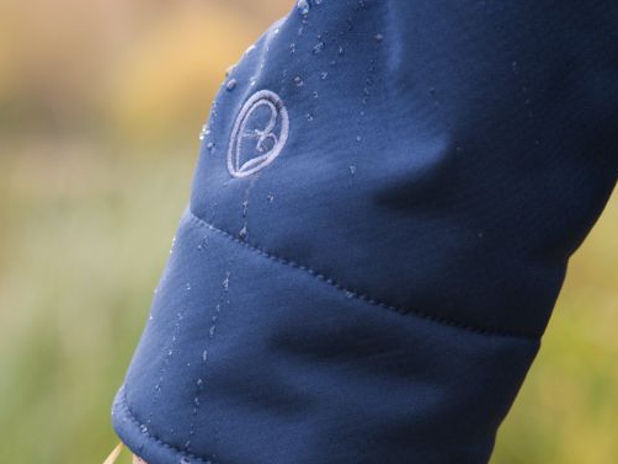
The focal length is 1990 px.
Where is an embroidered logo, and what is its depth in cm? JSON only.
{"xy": [257, 134], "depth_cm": 53.7}
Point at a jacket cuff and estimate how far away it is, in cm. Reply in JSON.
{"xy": [308, 385], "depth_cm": 52.3}
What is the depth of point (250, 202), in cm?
52.6
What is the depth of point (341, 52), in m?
0.527
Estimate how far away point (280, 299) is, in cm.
51.9
